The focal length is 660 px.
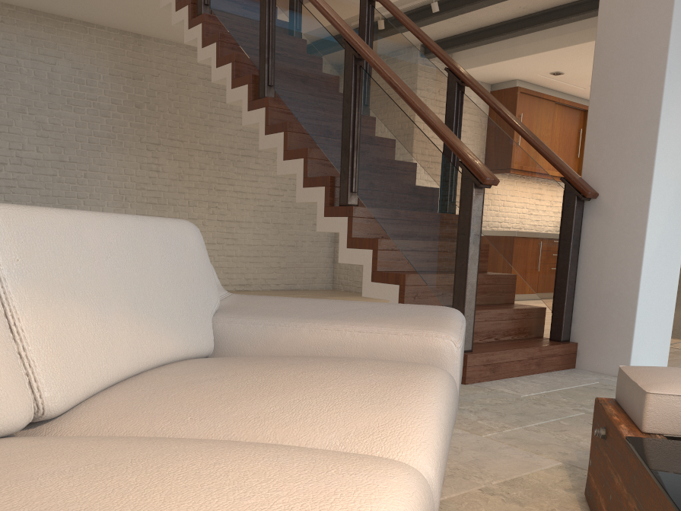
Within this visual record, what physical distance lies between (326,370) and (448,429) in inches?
11.9

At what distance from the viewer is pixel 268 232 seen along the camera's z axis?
9.04 meters

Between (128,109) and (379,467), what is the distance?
7.68 m

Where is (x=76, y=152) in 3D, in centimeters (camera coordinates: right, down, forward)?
(-286, -108, 754)

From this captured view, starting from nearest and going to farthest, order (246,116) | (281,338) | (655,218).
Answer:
(281,338) < (655,218) < (246,116)

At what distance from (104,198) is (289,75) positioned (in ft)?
12.3

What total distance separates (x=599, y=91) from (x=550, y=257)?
3.15 feet

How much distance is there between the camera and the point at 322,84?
4.50 metres

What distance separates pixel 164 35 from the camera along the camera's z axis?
7942 mm

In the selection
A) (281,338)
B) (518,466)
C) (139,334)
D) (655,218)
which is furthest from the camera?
(655,218)

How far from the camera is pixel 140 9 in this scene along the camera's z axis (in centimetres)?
710

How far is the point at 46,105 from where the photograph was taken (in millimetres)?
7349

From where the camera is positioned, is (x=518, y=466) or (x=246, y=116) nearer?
(x=518, y=466)

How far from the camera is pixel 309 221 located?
371 inches

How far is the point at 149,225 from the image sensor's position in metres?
1.69

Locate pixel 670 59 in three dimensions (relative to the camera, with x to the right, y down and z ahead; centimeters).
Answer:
(174, -102, 369)

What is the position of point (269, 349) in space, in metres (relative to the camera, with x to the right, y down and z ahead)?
(-0.20, 0.26, 1.84)

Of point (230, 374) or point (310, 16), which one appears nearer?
point (230, 374)

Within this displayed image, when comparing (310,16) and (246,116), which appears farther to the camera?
(246,116)

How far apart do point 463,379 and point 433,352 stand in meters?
1.74

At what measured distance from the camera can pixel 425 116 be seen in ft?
12.1

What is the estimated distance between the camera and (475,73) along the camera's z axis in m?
8.72

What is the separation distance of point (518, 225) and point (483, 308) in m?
0.71
